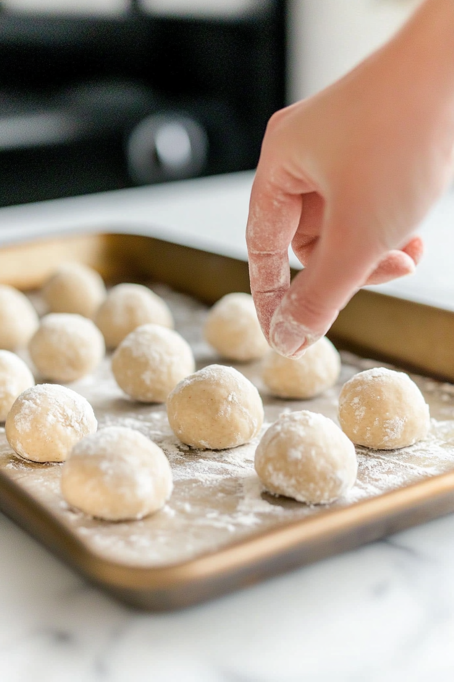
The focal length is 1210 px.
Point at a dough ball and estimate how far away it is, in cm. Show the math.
Pixel: (117, 475)
Edges: (63, 474), (170, 477)
Size in pixels = √((170 - 63)² + (477 - 474)²) = 107 px
Physical size ≈ 3.9 cm
Depth = focal length × physical size / size in pixels = 1210 × 3.9 / 107 = 44.1 cm
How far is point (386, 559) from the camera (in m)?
0.420
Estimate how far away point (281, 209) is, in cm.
43.8
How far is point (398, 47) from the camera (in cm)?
38.4
